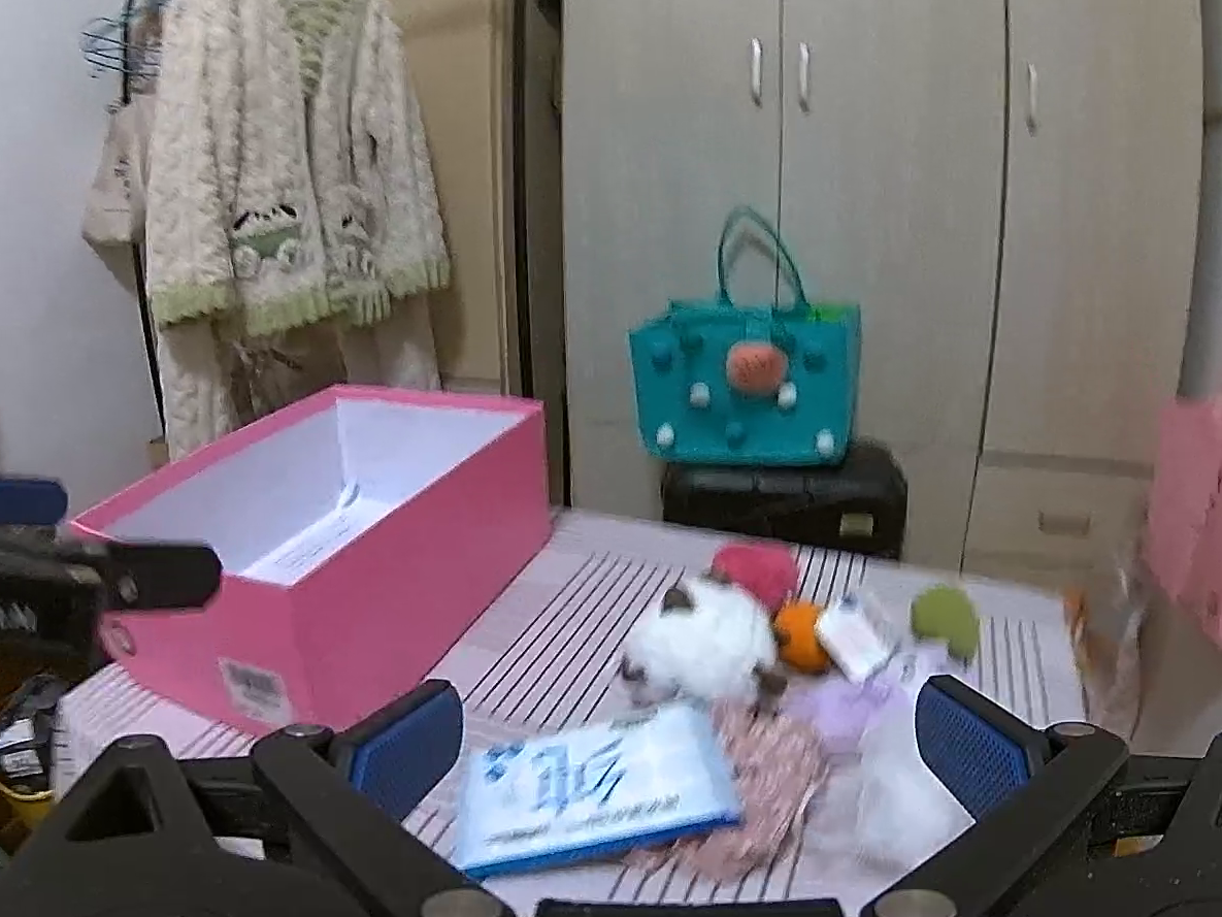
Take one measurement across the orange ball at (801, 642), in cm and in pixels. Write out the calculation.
Physical span ≈ 4.2 cm
Edge pixels: (793, 600), (808, 675)
Span in the image = sqrt((808 - 793)^2 + (675 - 600)^2) = 76 px
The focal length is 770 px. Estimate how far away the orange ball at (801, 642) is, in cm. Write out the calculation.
Distance from the camera = focal length * physical span / span in the image = 770 * 4.2 / 76 = 42.6 cm
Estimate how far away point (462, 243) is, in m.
1.30
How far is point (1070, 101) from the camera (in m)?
0.94
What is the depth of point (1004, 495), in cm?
121.7
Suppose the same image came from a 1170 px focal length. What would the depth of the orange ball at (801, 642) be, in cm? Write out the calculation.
Distance from the camera = focal length * physical span / span in the image = 1170 * 4.2 / 76 = 64.7 cm
